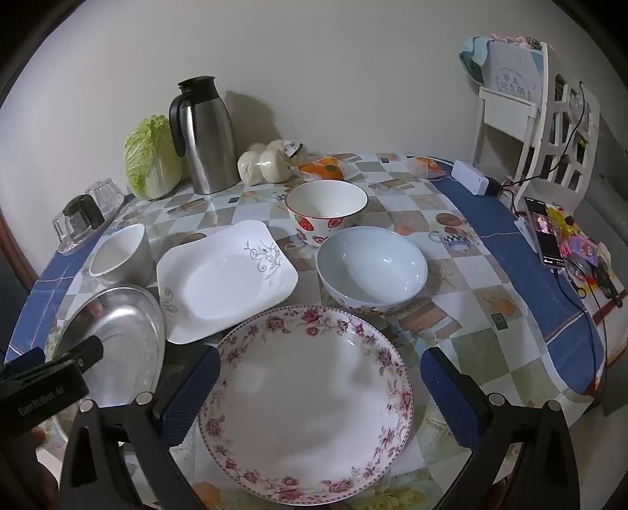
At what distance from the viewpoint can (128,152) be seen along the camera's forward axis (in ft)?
1.22

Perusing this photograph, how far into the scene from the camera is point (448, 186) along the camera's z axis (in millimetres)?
477

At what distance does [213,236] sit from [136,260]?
0.12 m

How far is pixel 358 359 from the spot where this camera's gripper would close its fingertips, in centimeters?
10.2

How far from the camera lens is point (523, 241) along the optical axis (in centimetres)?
34.3

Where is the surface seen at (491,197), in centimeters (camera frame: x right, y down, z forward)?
(42.4, -19.4, 45.7)

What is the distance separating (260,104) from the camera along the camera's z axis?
18.76 inches

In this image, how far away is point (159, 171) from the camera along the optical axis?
0.44 meters

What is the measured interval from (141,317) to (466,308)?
0.42 m

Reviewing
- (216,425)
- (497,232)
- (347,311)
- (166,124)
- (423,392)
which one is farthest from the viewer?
(166,124)

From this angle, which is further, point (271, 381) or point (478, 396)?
point (271, 381)

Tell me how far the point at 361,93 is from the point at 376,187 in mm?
281

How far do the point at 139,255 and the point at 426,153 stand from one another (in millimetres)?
745

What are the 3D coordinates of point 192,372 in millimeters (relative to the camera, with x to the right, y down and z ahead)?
(-47, 36, 76)

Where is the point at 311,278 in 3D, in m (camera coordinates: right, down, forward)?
(-0.008, 0.002, 0.297)

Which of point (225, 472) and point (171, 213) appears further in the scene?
point (171, 213)

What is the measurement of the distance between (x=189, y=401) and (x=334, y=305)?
21.0 centimetres

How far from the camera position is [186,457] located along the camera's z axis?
14.9cm

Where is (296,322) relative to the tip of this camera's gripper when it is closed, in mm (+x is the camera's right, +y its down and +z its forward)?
(-22, 8, 105)

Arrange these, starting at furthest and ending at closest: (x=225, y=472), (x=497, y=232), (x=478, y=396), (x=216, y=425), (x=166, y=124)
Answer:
(x=166, y=124)
(x=497, y=232)
(x=216, y=425)
(x=225, y=472)
(x=478, y=396)

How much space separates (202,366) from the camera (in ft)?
0.27

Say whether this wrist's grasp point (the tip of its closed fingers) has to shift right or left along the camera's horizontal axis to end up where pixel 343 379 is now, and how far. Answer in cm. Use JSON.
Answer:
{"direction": "right", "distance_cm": 2.2}

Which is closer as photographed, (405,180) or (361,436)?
(361,436)

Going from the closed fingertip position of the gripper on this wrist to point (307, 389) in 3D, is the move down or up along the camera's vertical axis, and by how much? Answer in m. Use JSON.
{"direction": "down", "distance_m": 0.066}

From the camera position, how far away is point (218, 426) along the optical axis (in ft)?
0.54

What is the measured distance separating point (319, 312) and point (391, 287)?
3.66 inches

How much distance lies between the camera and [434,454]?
0.492 feet
